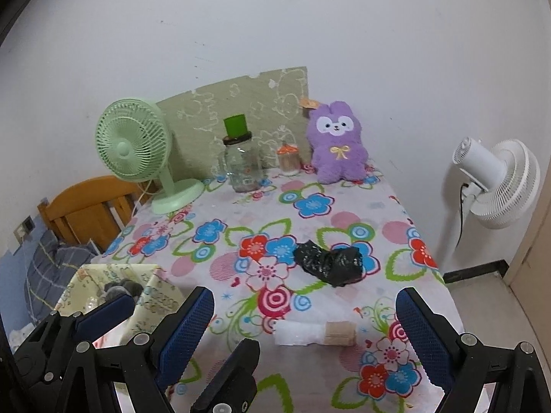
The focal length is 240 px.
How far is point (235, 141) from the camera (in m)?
0.498
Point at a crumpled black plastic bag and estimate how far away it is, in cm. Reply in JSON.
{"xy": [329, 262], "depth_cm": 31.5}
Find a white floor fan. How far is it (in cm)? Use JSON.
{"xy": [498, 180], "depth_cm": 48.4}
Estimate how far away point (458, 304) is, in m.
0.971
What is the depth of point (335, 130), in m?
0.527
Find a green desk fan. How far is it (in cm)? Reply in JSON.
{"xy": [134, 146], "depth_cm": 40.0}
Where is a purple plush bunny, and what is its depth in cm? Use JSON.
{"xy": [337, 142], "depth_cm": 52.3}
